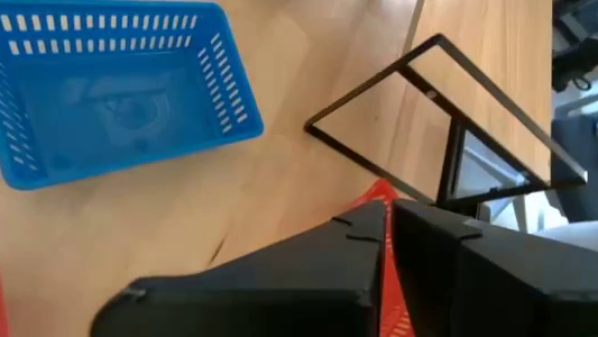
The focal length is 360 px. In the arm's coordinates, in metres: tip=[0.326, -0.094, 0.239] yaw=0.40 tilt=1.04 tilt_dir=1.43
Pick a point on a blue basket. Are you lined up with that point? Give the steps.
Blue basket: pixel (119, 93)
Spot straight below the gripper: (162, 287)
Offset right in the picture ≈ -0.064 m
Offset up in the picture ≈ 0.133 m
Picture right, in the arm's axes = (cos(yaw), sin(yaw)) = (cos(0.40), sin(0.40)) = (0.921, 0.389)
Picture up, in the arm's axes = (-sin(yaw), cos(yaw)) = (-0.389, 0.921)
Move = offset right × picture right + offset up × picture up = -0.064 × (0.921, 0.389) + 0.133 × (-0.389, 0.921) = (-0.111, 0.098) m
Goal = tip + move = (0.326, -0.094) + (-0.111, 0.098) = (0.215, 0.004) m
Length of the move = √((-0.111)² + 0.098²) = 0.148 m
Lined up (within 0.02 m)? 0.148 ≥ 0.02, so no
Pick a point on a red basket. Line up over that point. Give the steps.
Red basket: pixel (396, 329)
Spot straight below the gripper: (162, 287)
Offset right in the picture ≈ 0.227 m
Offset up in the picture ≈ -0.023 m
Picture right, in the arm's axes = (cos(yaw), sin(yaw)) = (cos(0.40), sin(0.40)) = (0.921, 0.389)
Picture up, in the arm's axes = (-sin(yaw), cos(yaw)) = (-0.389, 0.921)
Move = offset right × picture right + offset up × picture up = 0.227 × (0.921, 0.389) + (-0.023) × (-0.389, 0.921) = (0.218, 0.067) m
Goal = tip + move = (0.326, -0.094) + (0.218, 0.067) = (0.544, -0.027) m
Length of the move = √(0.218² + 0.067²) = 0.228 m
Lined up already (within 0.02 m)? 0.228 ≥ 0.02, so no
